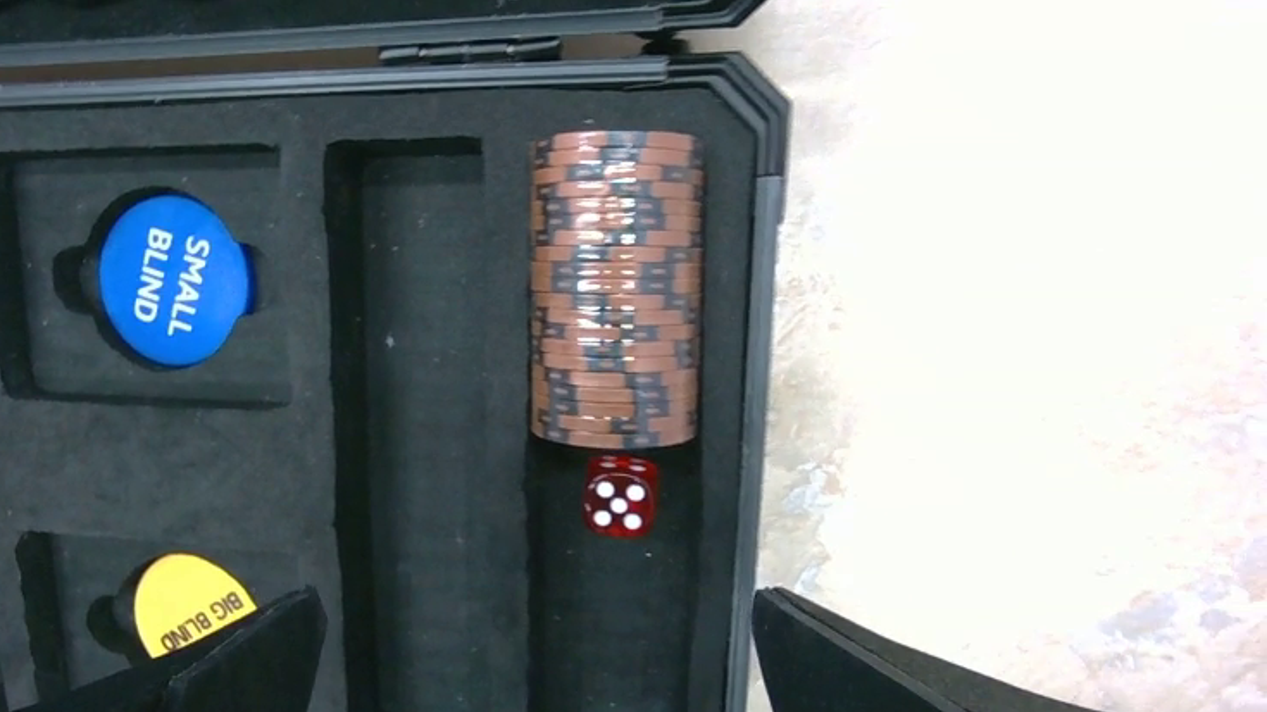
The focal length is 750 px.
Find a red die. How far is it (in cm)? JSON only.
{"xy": [619, 502], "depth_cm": 18.9}
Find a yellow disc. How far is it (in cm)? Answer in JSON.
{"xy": [193, 599], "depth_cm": 23.3}
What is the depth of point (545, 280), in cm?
16.8
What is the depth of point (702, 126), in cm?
16.8
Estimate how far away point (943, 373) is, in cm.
21.5
